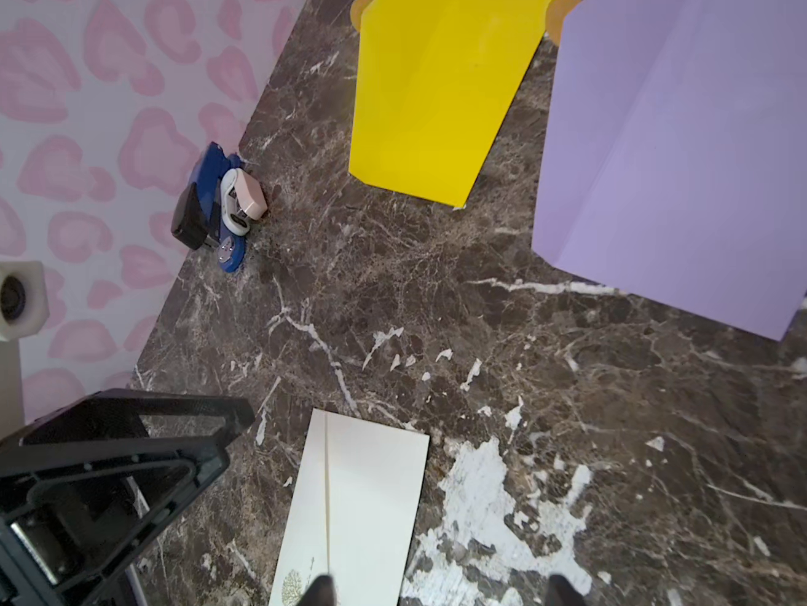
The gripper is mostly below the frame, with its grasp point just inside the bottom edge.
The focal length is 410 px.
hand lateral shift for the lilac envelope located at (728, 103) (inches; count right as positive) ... 5.8
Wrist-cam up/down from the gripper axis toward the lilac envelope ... up
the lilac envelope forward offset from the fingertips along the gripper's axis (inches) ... 7.1
